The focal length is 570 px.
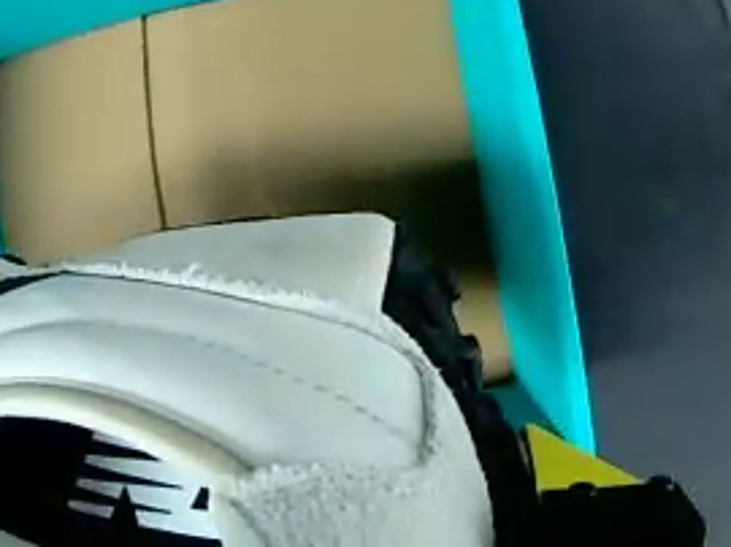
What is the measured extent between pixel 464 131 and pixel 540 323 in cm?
14.4

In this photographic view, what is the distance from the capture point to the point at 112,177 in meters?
0.361

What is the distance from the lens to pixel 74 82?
0.355 metres

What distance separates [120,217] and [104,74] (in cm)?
10.0

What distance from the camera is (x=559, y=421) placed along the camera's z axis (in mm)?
254

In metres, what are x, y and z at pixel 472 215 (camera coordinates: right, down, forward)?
(0.067, -0.037, 0.352)

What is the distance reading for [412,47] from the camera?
343 mm

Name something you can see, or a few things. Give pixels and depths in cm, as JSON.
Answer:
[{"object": "box", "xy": [521, 177], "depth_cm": 24.2}]

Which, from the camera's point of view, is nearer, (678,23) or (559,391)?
(559,391)

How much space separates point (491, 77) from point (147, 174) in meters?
0.232

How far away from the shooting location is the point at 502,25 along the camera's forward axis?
0.221 metres

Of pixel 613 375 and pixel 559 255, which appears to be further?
pixel 613 375

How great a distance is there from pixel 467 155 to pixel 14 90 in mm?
341

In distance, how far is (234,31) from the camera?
1.136 feet

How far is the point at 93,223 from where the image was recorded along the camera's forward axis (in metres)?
0.365

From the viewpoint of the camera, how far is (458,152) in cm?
34.9

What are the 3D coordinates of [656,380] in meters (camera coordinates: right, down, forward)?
(0.203, 0.081, 0.362)

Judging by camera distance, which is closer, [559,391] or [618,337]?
[559,391]
